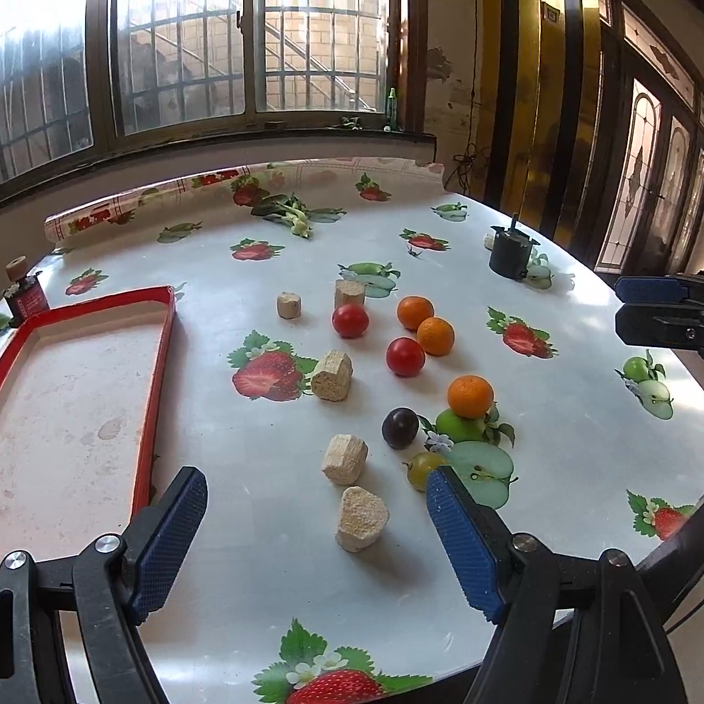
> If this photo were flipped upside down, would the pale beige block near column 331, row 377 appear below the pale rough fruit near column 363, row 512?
yes
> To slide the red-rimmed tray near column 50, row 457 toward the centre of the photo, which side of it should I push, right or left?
left
